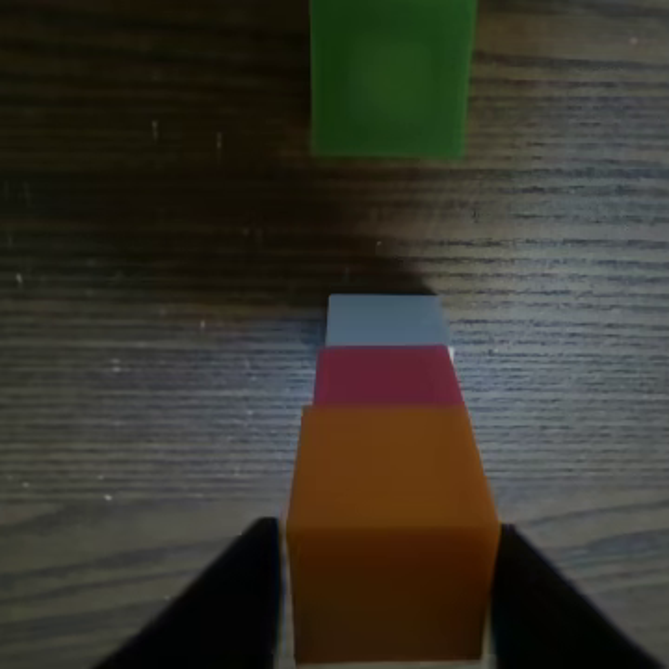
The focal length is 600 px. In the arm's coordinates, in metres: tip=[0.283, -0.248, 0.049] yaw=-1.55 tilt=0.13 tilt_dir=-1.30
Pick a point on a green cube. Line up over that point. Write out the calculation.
Green cube: pixel (393, 45)
Where the gripper would land: (378, 558)
Offset right in the picture: about 0.006 m
Offset up in the picture: about 0.075 m
Picture right, in the arm's axes = (cos(yaw), sin(yaw)) = (cos(-1.55), sin(-1.55)) = (0.021, -1.000)
Picture up, in the arm's axes = (-sin(yaw), cos(yaw)) = (1.000, 0.021)
Move = offset right * picture right + offset up * picture up = 0.006 * (0.021, -1.000) + 0.075 * (1.000, 0.021) = (0.075, -0.004) m
New position = tip + move = (0.283, -0.248) + (0.075, -0.004) = (0.358, -0.252) m
Length of the move = sqrt(0.075^2 + (-0.004)^2) = 0.075 m
Already lined up (within 0.02 m)? 0.075 >= 0.02, so no
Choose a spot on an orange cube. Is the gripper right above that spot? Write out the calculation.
Orange cube: pixel (393, 517)
Where the gripper would land: (378, 558)
Offset right in the picture: about 0.001 m
Offset up in the picture: about 0.018 m
Picture right, in the arm's axes = (cos(yaw), sin(yaw)) = (cos(-1.55), sin(-1.55)) = (0.021, -1.000)
Picture up, in the arm's axes = (-sin(yaw), cos(yaw)) = (1.000, 0.021)
Move = offset right * picture right + offset up * picture up = 0.001 * (0.021, -1.000) + 0.018 * (1.000, 0.021) = (0.018, -0.001) m
New position = tip + move = (0.283, -0.248) + (0.018, -0.001) = (0.301, -0.249) m
Length of the move = sqrt(0.018^2 + (-0.001)^2) = 0.018 m
Lined up (within 0.02 m)? 0.018 < 0.02, so yes
